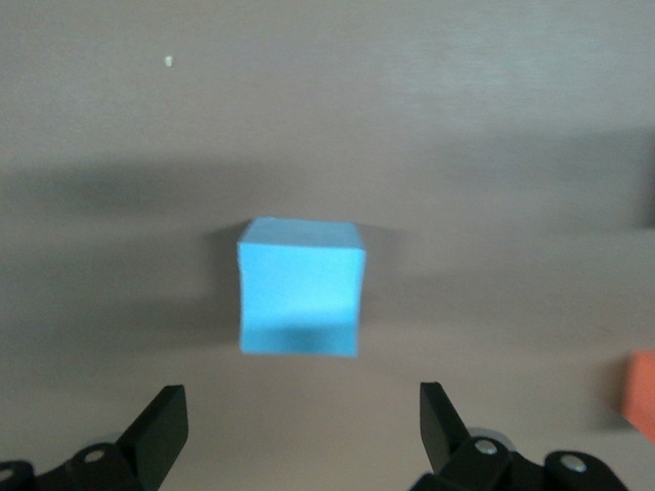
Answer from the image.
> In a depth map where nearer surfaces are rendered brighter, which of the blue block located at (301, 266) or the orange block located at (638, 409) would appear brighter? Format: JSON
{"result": "the blue block"}
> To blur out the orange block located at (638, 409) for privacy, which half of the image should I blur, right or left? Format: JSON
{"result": "right"}
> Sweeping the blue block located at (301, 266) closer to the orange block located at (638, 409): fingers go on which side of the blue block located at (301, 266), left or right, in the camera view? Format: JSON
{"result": "left"}
